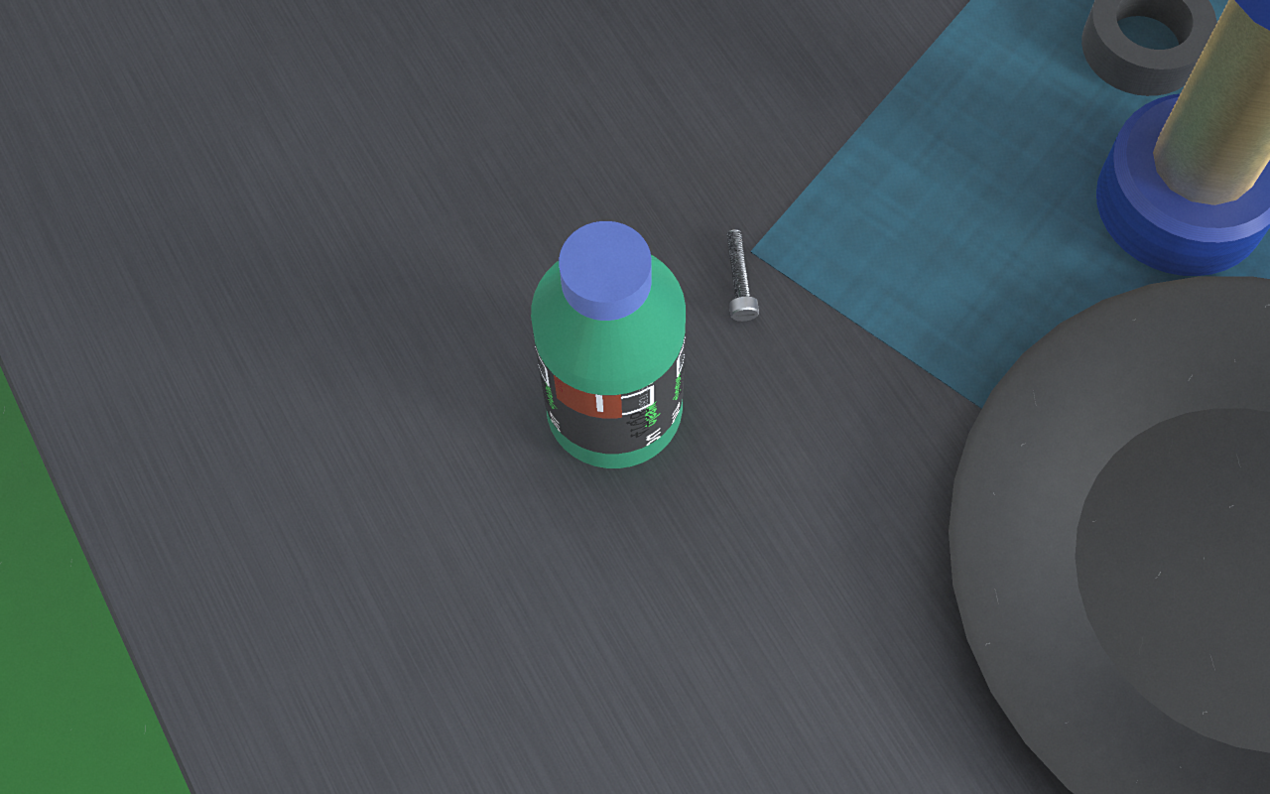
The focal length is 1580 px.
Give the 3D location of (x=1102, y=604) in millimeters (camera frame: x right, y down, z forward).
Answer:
(171, 76, 576)

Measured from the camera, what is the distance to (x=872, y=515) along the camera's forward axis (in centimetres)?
59.6

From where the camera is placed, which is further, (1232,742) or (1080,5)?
(1080,5)

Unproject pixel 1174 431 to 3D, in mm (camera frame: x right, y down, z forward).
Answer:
(206, 13, 603)

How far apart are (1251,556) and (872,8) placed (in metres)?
0.283

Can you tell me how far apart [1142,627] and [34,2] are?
0.535 meters

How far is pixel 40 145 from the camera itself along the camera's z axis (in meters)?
0.669

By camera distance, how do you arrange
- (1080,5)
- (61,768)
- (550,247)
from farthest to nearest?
1. (61,768)
2. (1080,5)
3. (550,247)

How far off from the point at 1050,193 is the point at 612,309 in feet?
0.771

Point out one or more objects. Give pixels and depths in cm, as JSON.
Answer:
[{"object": "bolt", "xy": [742, 300], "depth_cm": 62.1}]

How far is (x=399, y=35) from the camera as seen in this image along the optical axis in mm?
690

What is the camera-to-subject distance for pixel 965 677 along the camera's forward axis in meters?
0.570

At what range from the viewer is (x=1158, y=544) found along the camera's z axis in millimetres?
585

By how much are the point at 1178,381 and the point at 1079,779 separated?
0.539ft

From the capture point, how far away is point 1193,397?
23.89 inches

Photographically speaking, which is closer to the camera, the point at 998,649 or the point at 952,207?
the point at 998,649

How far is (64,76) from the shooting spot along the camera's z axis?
0.683 meters

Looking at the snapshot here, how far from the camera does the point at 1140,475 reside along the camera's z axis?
0.596m
